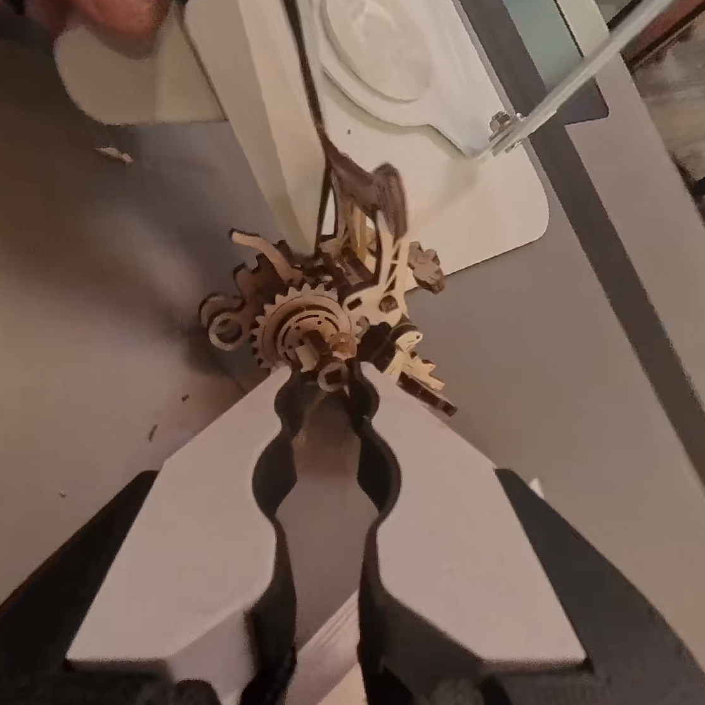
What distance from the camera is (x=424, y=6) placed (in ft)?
1.01

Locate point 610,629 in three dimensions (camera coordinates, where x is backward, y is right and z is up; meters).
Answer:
(-0.064, 0.034, -0.037)

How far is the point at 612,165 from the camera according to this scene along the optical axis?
1.258ft

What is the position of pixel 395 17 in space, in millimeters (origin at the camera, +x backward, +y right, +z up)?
(-277, 20, 159)

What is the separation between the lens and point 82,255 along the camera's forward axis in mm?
161

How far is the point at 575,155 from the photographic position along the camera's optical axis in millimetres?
359

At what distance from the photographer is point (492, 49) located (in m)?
0.34

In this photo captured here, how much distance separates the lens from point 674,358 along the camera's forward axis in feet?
1.12

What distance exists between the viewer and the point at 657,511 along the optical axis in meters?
0.28

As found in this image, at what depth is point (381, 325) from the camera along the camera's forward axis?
0.15m

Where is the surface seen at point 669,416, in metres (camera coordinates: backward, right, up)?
(-0.318, 0.191, -0.043)

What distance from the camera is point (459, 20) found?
1.061 feet
